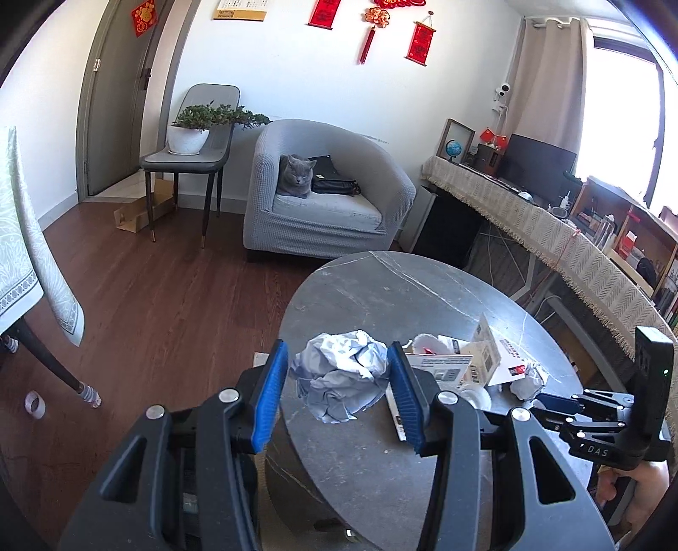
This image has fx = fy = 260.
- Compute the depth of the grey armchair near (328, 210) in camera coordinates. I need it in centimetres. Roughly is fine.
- It's about 105 centimetres away.
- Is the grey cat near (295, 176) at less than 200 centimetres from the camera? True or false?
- true
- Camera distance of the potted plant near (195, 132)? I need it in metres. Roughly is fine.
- 0.95 metres.
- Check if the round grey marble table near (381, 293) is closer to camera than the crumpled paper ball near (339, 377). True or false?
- false
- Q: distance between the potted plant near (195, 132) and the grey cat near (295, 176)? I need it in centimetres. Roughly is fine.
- That's roughly 60 centimetres.
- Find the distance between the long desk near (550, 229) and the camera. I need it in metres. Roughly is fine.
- Close to 0.75 metres.
